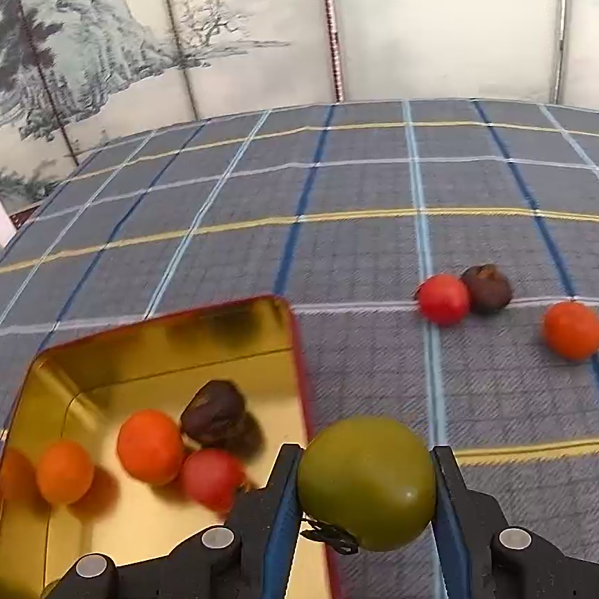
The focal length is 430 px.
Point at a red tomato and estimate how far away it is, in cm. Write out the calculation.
Position in the image: (440, 296)
Edges: (427, 279), (460, 320)
Span in pixels = sqrt((460 - 427)**2 + (320 - 279)**2) = 53 px
Physical span ~ 3.1 cm
Distance from the camera = focal length * physical span / span in pixels = 430 * 3.1 / 53 = 25.2 cm
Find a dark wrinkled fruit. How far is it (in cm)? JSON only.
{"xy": [491, 290], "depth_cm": 25.5}
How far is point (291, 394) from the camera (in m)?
0.239
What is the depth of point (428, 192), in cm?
36.9
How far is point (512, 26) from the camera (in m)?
0.675
